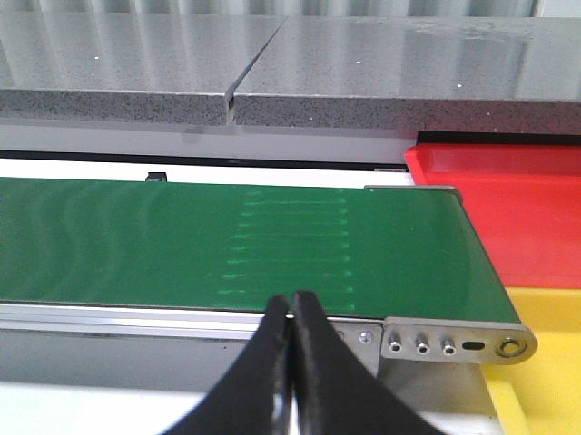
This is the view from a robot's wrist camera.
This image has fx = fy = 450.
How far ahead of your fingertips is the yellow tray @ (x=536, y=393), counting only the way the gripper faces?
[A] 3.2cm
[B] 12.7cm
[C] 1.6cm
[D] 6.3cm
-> [B]
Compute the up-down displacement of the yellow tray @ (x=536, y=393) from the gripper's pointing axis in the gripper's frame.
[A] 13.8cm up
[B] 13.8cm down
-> [B]
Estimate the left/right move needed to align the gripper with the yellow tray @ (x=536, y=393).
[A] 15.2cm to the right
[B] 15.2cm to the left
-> [A]
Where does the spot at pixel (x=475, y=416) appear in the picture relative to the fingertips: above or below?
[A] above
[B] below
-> [B]
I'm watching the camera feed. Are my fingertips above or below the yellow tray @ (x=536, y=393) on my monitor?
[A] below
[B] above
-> [B]
